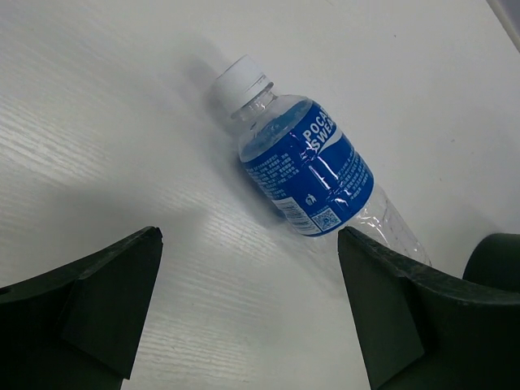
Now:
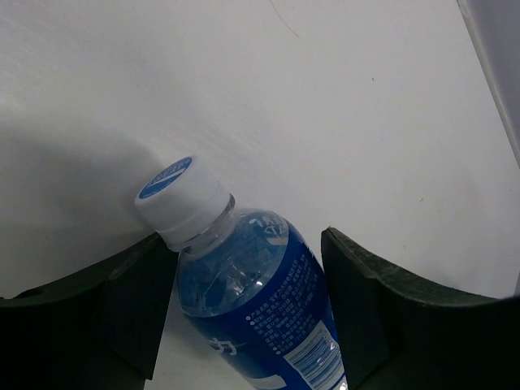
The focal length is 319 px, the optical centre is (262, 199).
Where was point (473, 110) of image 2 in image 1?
[499, 67]
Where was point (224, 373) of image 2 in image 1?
[297, 244]
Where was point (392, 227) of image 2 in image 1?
[425, 159]
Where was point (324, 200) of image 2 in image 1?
[363, 127]
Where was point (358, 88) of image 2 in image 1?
[383, 44]
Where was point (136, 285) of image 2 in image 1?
on the gripper
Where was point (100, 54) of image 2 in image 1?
[213, 17]
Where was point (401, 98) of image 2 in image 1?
[423, 53]
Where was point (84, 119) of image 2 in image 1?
[207, 55]
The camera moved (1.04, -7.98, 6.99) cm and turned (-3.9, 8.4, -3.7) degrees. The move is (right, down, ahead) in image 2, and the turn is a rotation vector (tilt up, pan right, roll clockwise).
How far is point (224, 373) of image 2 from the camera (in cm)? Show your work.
Same point in image 1: (297, 244)
Lens distortion: small
Without the rotation = (297, 244) rotated by (3.9, -8.4, 3.7) degrees = (248, 222)
Parallax in y = 222 - 373 = -151 px
Pixels from centre = 222 - 199 = 23 px
Depth = (focal length · move down - pixels from centre · move ahead) / parallax = (319 · (-7.98) - 23 · 6.99) / (-151) = (-2545.62 - 160.77) / (-151) = -2706.39 / (-151) = 17.9 cm
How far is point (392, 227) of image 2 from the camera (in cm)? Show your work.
Same point in image 1: (425, 159)
Lens distortion: small
Without the rotation = (425, 159) rotated by (3.9, -8.4, 3.7) degrees = (374, 148)
Parallax in y = 148 - 227 = -79 px
Pixels from centre = 148 - 199 = -51 px
Depth = (focal length · move down - pixels from centre · move ahead) / parallax = (319 · (-7.98) - (-51) · 6.99) / (-79) = (-2545.62 - (-356.49)) / (-79) = -2189.13 / (-79) = 27.7 cm
